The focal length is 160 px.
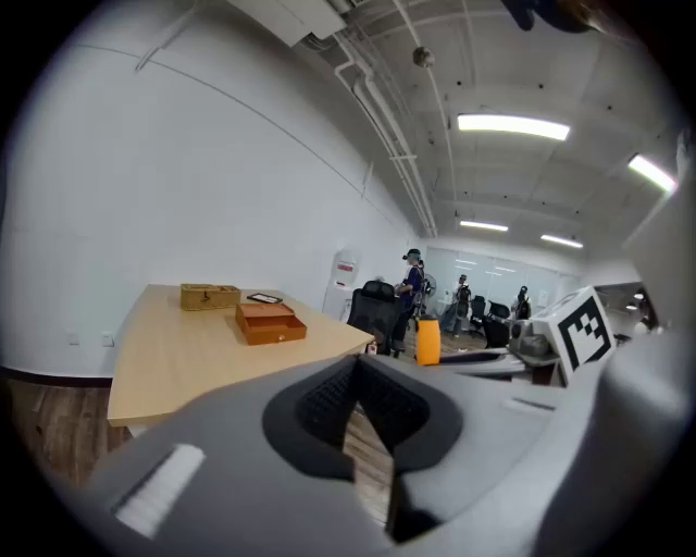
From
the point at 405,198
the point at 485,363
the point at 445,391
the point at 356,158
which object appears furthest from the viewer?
the point at 405,198

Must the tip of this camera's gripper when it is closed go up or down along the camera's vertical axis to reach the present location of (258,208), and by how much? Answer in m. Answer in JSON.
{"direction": "up", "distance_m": 0.584}

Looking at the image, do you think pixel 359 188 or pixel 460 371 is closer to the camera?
pixel 460 371

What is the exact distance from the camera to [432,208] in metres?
3.823

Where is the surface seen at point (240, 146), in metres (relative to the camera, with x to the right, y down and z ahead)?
(-0.789, -0.946, 0.864)

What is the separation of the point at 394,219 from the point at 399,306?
2196 mm

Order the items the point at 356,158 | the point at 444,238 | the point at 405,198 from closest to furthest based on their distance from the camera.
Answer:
1. the point at 356,158
2. the point at 405,198
3. the point at 444,238

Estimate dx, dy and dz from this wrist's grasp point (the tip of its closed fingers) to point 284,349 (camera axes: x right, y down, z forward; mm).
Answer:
(-246, 210, 431)

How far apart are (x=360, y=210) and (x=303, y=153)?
1.071 meters

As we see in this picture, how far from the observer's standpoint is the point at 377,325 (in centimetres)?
140.8

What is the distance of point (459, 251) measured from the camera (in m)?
4.131

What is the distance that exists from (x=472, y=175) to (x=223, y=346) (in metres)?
4.520

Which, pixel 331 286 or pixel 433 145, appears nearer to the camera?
pixel 331 286

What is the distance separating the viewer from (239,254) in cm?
107.7

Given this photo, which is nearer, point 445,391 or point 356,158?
point 445,391

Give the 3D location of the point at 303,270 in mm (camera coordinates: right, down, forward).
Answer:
(-467, -68, 1614)

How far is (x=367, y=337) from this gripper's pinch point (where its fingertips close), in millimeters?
766

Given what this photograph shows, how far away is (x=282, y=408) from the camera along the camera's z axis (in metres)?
0.049

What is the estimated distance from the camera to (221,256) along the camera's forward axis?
96.9 cm

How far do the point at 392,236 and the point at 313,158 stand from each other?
2.119 metres

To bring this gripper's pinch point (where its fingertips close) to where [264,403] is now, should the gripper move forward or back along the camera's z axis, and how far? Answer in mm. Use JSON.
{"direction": "back", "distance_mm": 60}

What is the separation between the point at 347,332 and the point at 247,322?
0.490 metres

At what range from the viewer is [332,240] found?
72.86 inches

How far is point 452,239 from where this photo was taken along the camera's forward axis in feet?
13.960

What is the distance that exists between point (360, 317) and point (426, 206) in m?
2.723

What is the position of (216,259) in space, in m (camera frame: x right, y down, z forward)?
(-0.920, -0.122, 0.947)

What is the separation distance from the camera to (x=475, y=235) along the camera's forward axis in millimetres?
3915
